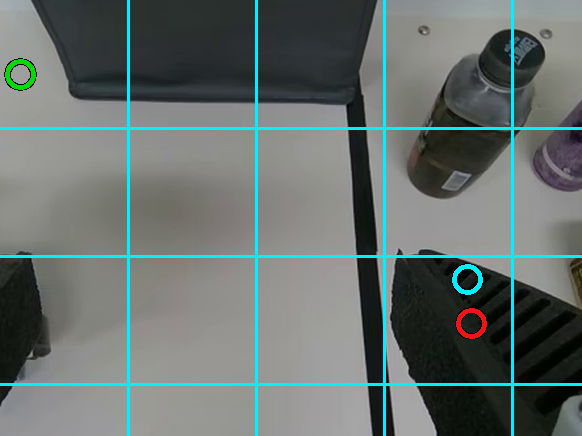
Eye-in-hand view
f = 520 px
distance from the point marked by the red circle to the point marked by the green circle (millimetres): 582
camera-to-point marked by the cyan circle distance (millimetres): 100
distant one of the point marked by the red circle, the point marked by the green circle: point marked by the green circle
